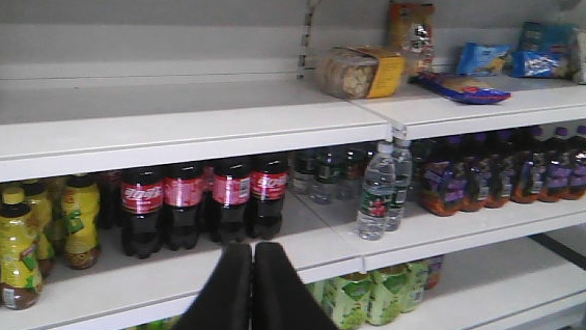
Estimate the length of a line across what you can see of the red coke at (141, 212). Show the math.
Physical size ≈ 6.7 cm
Edge pixels: (123, 212), (160, 212)
Size in the image = 160 - 123 = 37 px
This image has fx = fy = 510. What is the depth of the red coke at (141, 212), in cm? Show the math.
Depth = focal length × physical size / size in the image = 510 × 6.7 / 37 = 92.4 cm
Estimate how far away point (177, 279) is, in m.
0.959
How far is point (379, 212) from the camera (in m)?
1.117
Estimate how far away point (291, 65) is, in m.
1.220
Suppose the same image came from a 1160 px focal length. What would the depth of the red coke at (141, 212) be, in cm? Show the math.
Depth = focal length × physical size / size in the image = 1160 × 6.7 / 37 = 210.1 cm
